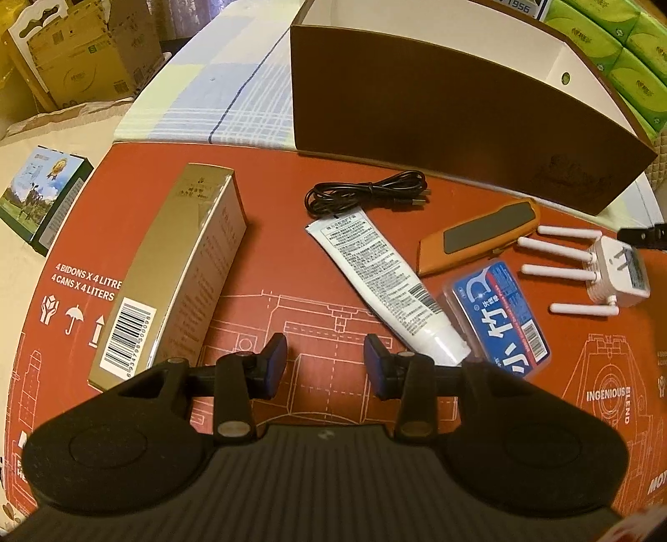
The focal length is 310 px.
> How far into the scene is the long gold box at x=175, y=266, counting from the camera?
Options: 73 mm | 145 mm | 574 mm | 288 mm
145 mm
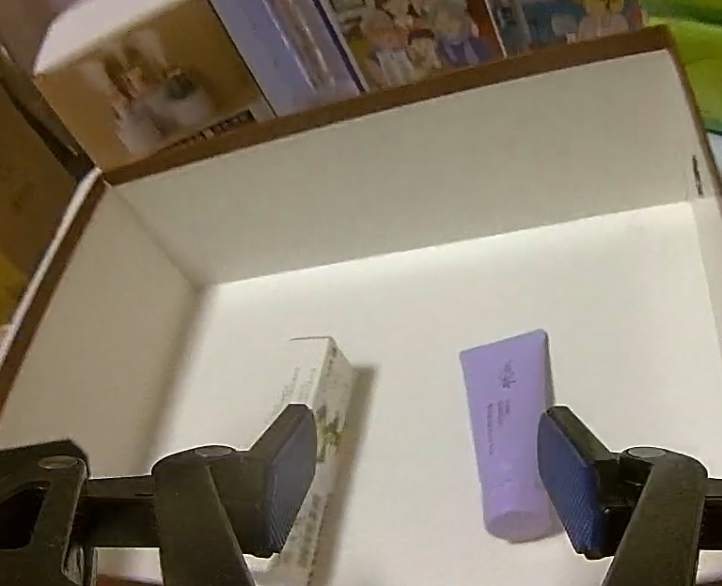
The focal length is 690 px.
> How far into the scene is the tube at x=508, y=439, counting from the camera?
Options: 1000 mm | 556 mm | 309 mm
309 mm
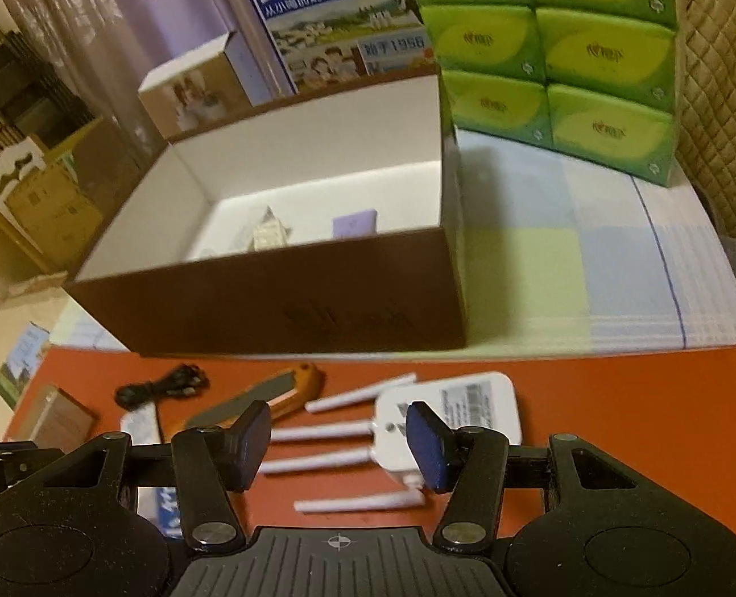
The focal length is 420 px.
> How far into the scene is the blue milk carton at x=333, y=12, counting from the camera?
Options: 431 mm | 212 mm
431 mm
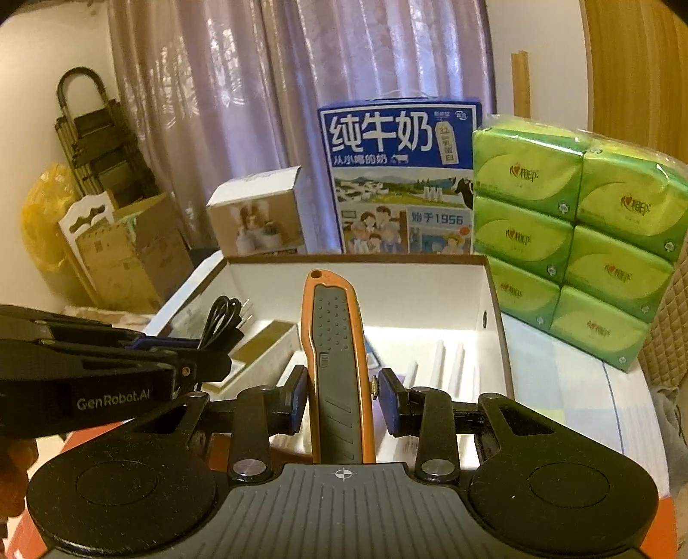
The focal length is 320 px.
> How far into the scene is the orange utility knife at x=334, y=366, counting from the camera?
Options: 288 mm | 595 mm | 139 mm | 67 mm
139 mm
